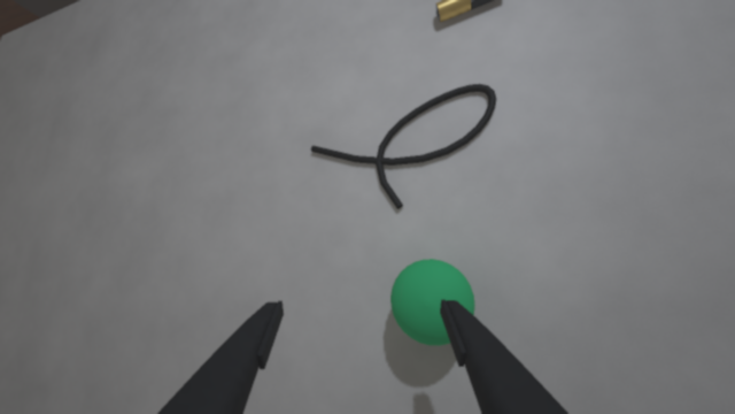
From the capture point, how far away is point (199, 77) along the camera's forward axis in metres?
0.32

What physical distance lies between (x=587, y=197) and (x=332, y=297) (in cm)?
18.1

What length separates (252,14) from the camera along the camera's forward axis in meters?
0.32

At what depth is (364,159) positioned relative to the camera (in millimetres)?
234

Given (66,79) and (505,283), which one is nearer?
(505,283)

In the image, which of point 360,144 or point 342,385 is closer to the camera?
point 342,385

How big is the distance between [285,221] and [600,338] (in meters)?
0.22

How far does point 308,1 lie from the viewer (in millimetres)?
298

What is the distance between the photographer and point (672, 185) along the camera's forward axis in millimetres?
177

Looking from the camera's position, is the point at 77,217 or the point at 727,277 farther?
the point at 77,217

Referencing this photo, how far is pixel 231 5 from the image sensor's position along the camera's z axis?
13.04 inches

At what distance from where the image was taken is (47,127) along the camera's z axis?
380 mm

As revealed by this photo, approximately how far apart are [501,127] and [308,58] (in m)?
0.18

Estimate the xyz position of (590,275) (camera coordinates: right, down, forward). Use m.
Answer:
(0.132, 0.040, 0.179)

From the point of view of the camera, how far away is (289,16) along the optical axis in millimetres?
301

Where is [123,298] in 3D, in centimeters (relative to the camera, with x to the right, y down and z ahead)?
(-22.5, 8.4, 27.9)
